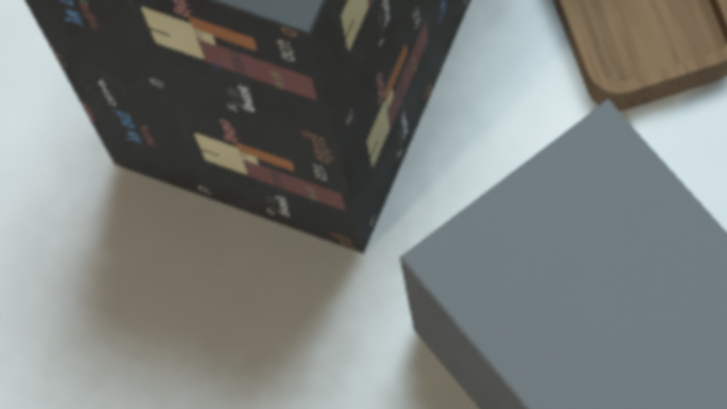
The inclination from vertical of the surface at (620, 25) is 90 deg.
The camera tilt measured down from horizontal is 69 deg.
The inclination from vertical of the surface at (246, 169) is 0 deg.
